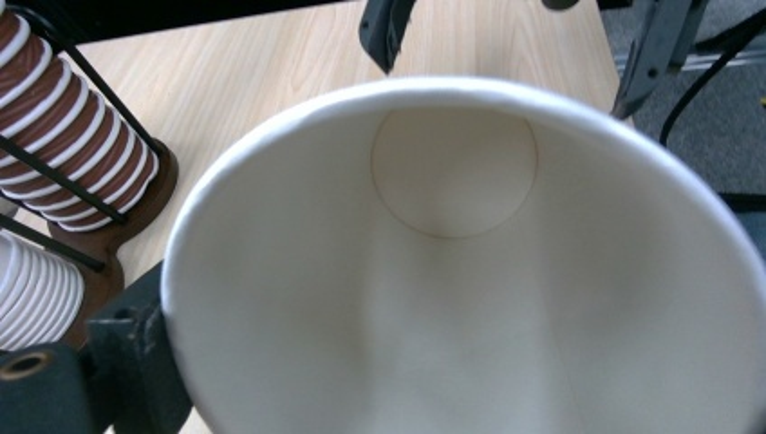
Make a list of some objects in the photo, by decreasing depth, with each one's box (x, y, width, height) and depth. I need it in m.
1. white cup stack: [0, 231, 83, 120]; 0.232 m
2. white cup stack: [0, 0, 159, 231]; 0.225 m

